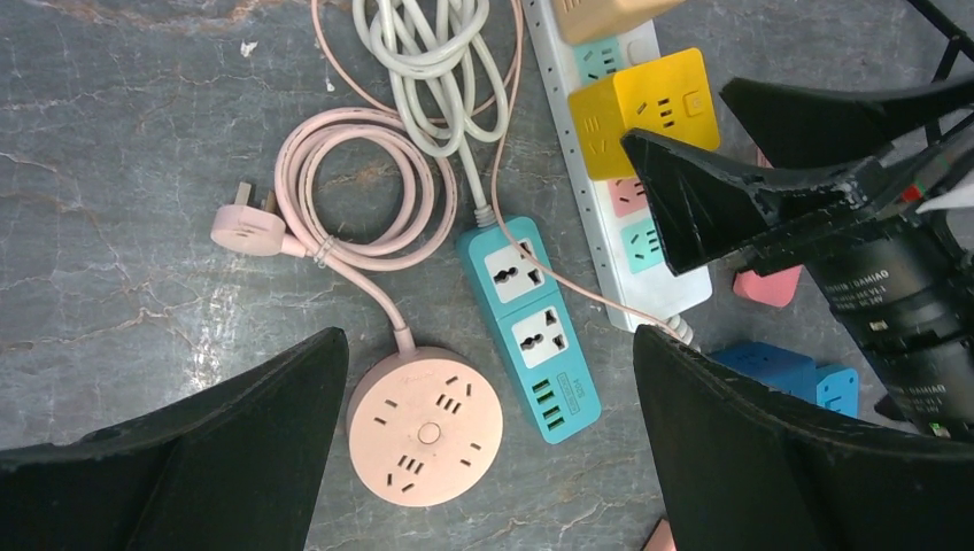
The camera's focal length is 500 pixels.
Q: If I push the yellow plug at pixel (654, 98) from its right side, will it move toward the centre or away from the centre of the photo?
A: Toward the centre.
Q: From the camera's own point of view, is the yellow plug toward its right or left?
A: Right.
